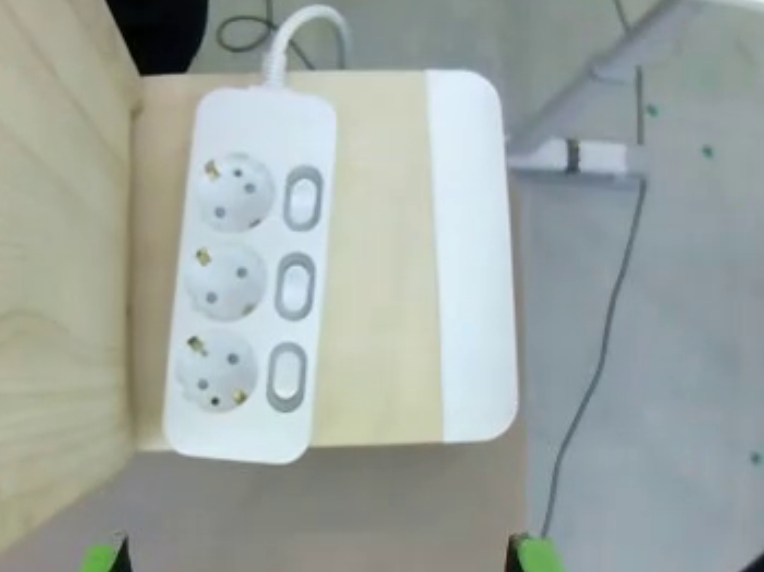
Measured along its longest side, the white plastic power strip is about 181 mm.
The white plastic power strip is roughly 69 mm across.
